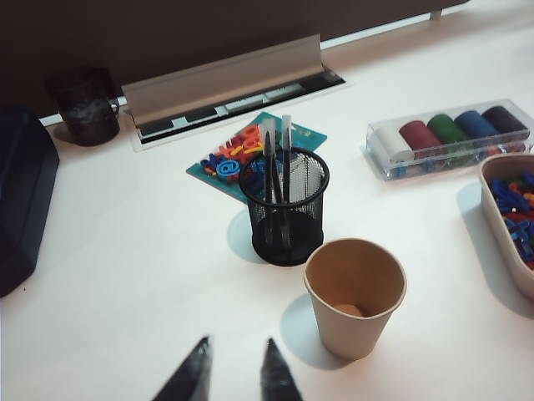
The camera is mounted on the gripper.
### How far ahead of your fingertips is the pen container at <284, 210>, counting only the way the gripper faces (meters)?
0.237

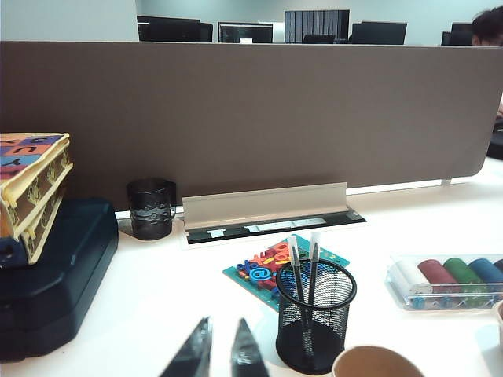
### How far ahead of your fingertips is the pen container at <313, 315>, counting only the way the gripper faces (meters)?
0.197

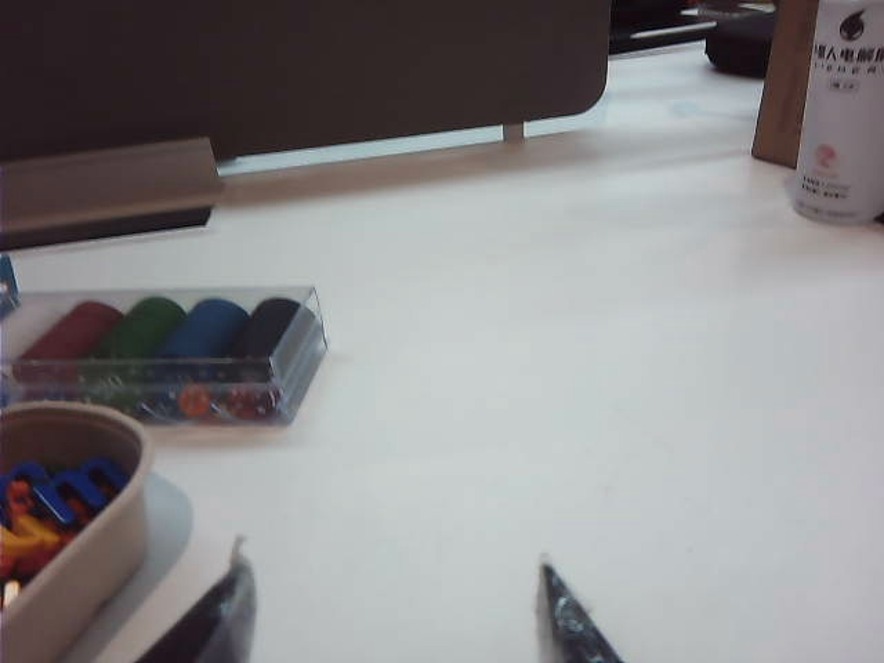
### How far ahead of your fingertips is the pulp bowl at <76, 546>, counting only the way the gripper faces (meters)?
0.082

